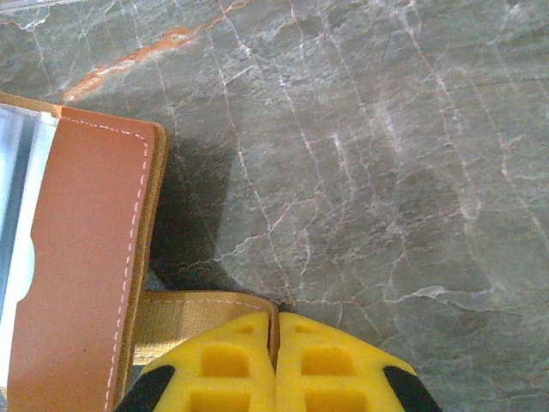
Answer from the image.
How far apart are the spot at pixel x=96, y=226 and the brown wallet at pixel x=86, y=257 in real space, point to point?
I get 0.4 inches.

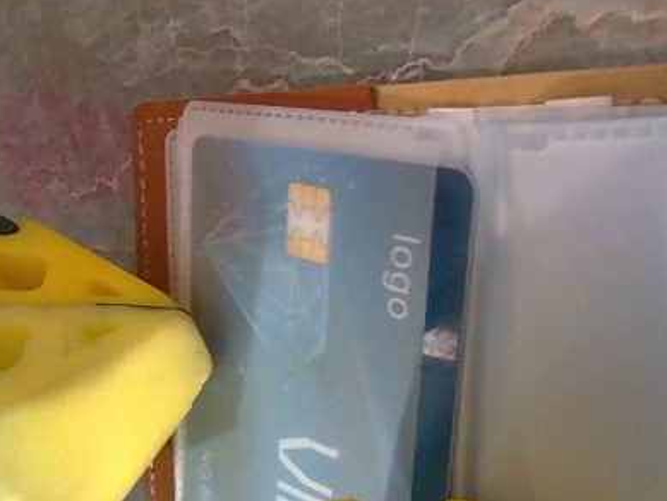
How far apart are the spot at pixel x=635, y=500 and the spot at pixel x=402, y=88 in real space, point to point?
I get 2.4 inches.

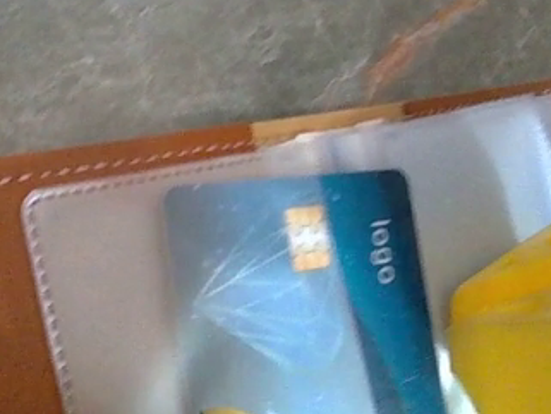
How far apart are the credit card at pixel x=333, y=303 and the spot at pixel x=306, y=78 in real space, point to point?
I get 1.8 inches.

